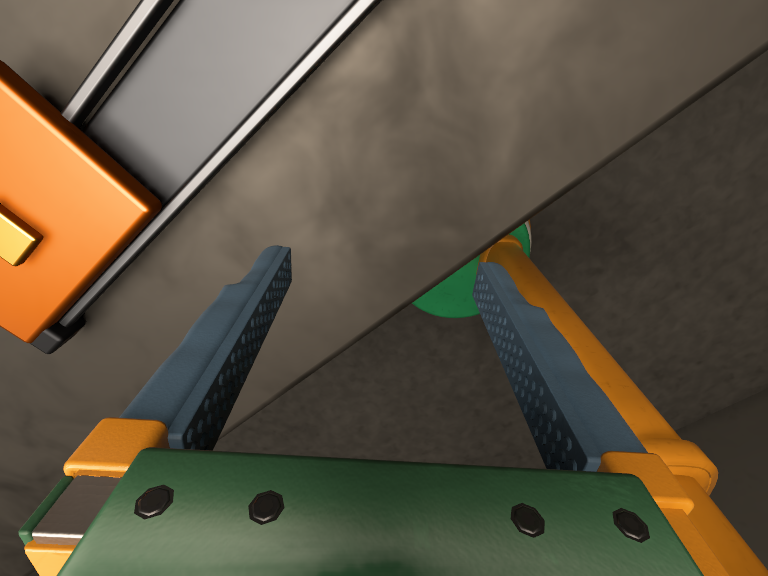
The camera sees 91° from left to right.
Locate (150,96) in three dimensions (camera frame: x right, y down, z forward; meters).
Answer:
(-0.122, -0.100, 0.198)

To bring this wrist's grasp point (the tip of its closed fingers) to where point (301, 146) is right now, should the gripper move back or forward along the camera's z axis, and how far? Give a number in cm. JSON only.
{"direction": "forward", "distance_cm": 4.9}

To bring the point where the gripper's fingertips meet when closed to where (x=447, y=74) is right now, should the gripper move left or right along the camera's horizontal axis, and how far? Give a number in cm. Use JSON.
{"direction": "right", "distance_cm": 3.3}

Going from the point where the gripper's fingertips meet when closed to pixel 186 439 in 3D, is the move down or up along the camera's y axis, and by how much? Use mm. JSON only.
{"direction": "down", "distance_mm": 38}

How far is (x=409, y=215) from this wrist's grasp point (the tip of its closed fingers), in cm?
7.9

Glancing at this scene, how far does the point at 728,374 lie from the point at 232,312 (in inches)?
72.30

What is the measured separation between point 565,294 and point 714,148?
0.538m

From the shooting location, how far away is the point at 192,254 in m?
0.249

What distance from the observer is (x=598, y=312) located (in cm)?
125.9

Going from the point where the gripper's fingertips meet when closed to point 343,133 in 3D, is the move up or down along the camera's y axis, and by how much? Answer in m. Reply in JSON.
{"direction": "up", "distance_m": 0.080}

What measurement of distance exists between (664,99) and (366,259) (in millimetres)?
188

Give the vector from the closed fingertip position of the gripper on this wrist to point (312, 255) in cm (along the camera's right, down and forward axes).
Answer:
(-4.7, -1.4, 8.0)

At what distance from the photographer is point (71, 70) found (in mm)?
200

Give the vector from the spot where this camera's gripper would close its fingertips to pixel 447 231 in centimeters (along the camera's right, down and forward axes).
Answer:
(4.0, -2.8, 7.2)

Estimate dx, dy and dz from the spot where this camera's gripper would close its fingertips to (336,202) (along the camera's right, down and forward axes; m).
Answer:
(-0.029, -0.045, 0.064)

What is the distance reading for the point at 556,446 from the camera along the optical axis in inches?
3.56

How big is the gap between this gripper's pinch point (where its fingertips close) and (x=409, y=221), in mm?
79

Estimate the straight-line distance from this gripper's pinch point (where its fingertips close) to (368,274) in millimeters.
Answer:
87

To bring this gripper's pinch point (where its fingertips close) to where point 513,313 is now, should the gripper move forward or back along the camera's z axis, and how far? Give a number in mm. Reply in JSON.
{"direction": "back", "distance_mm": 40}

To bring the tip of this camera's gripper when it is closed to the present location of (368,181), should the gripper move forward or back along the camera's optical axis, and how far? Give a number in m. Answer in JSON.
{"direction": "forward", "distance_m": 0.058}
